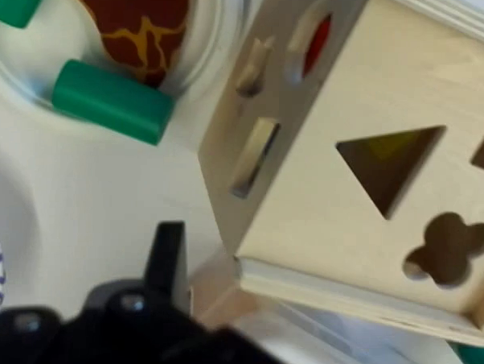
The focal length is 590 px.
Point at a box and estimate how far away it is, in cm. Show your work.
Location: (308, 207)
Opposite edges: (337, 312), (480, 13)
Size in pixels = sqrt((480 - 337)^2 + (312 - 13)^2) = 331 px
Actual size: about 13.9 cm
Depth = focal length * actual size / size in pixels = 590 * 13.9 / 331 = 24.8 cm
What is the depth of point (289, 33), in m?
0.281
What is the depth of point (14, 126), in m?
0.342
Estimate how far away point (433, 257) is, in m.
0.297
